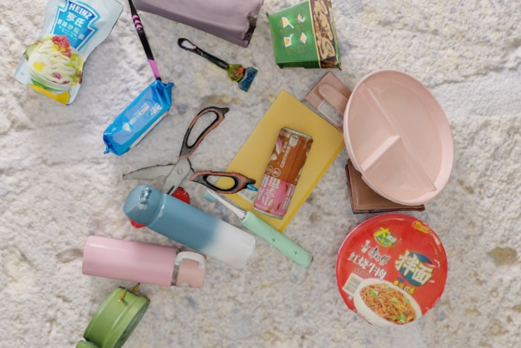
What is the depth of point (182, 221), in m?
1.103
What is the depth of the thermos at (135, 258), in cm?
115.6
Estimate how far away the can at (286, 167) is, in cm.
116.4
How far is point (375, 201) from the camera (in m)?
1.165
